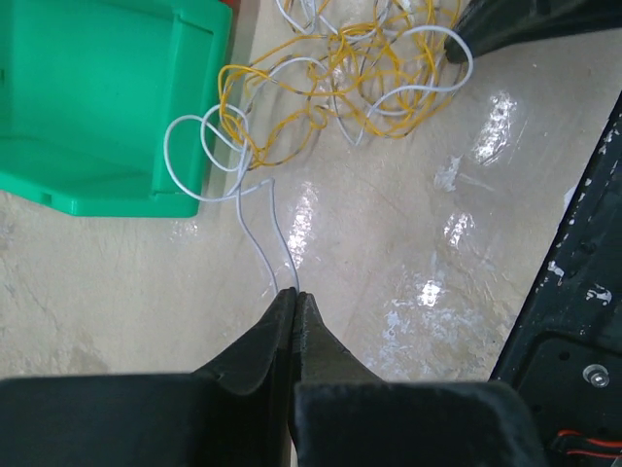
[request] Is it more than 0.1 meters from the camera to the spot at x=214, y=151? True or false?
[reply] True
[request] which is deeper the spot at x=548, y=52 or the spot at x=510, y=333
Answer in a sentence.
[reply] For the spot at x=548, y=52 versus the spot at x=510, y=333, the deeper object is the spot at x=510, y=333.
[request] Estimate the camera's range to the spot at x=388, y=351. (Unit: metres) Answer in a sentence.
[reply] The distance from the camera to the spot at x=388, y=351 comes out to 0.261 meters.
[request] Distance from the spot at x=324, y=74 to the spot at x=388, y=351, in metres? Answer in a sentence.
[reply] The direct distance between the spot at x=388, y=351 and the spot at x=324, y=74 works out to 0.185 meters.
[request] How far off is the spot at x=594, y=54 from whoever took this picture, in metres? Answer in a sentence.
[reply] The spot at x=594, y=54 appears at a camera distance of 0.194 meters.
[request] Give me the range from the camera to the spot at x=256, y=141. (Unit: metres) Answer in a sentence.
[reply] The distance between the lens and the spot at x=256, y=141 is 0.242 meters.
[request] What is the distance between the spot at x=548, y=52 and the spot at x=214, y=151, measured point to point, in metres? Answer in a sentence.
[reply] The spot at x=548, y=52 and the spot at x=214, y=151 sit about 0.200 meters from each other.
